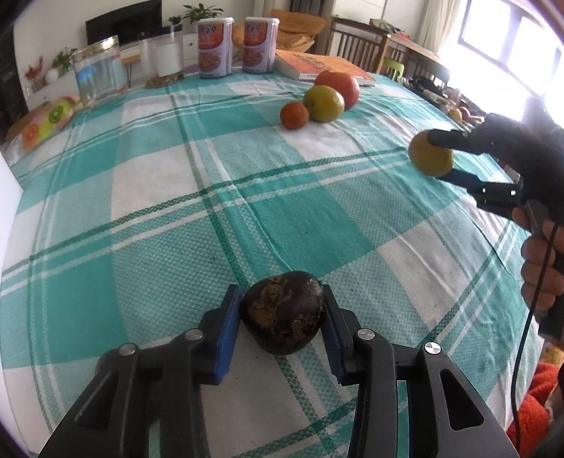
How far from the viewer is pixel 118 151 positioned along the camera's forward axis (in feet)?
0.63

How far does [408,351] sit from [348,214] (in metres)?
0.12

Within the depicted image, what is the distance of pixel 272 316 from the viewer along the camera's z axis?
0.314 feet

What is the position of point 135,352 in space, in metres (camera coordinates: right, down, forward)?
(-0.052, 0.044, 0.061)

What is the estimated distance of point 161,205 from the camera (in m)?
0.16

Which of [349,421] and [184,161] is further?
[184,161]

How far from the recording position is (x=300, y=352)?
0.11 metres

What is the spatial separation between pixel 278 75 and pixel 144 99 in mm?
247

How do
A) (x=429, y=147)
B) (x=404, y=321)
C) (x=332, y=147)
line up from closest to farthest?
1. (x=404, y=321)
2. (x=429, y=147)
3. (x=332, y=147)

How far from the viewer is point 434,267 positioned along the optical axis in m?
0.16

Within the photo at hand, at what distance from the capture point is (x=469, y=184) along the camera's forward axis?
0.17 m

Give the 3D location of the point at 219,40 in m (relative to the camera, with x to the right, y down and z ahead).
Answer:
(-0.103, -0.317, 0.276)

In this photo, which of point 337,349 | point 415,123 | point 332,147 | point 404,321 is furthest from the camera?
point 415,123

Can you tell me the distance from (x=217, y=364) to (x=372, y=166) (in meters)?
0.23

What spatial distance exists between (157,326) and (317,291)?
3.57 inches

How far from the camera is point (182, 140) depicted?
0.683ft

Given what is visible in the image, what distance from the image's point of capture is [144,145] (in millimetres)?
200

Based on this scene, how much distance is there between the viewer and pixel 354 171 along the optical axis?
210 mm

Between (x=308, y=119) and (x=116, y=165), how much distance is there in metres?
0.23

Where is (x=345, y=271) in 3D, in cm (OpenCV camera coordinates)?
(4.2, 2.8, 14.4)

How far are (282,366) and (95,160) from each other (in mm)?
265

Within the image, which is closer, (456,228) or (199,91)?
(456,228)

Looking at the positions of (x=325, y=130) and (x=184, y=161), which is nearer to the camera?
(x=184, y=161)
